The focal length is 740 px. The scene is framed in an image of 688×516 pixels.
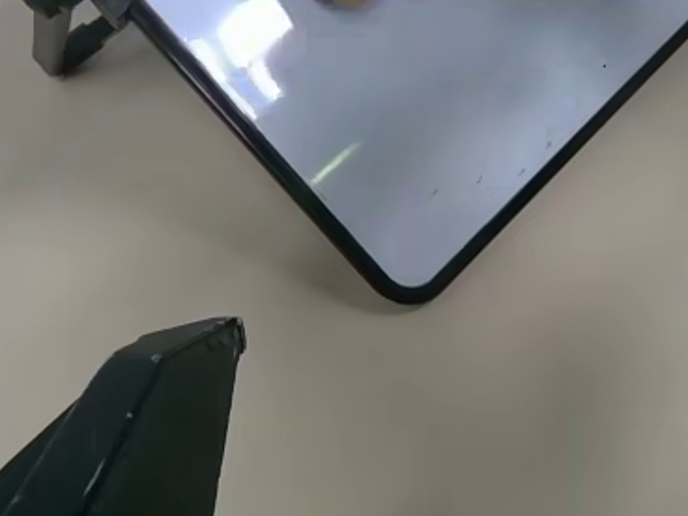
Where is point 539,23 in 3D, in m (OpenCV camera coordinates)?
(0.056, -0.067, 0.207)

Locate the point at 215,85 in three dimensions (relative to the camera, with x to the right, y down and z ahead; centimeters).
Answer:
(-3.1, -4.2, 18.4)

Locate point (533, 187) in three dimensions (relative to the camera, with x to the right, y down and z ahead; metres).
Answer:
(0.053, -0.020, 0.203)

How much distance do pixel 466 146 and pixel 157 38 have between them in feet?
0.27

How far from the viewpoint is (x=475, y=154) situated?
19.8 centimetres

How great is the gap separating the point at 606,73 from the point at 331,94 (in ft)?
0.28

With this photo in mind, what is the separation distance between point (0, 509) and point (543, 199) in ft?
0.56

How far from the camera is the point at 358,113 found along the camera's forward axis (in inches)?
7.51

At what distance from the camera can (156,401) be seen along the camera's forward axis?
73 millimetres

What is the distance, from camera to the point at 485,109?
200mm

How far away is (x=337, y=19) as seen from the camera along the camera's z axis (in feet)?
0.63

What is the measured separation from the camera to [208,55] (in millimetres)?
185

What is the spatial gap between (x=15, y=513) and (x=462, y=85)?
6.45 inches

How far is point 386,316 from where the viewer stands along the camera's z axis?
0.636 ft

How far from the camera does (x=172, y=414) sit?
0.08 metres

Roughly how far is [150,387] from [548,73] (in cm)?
16.7

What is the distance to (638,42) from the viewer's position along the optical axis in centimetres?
21.6
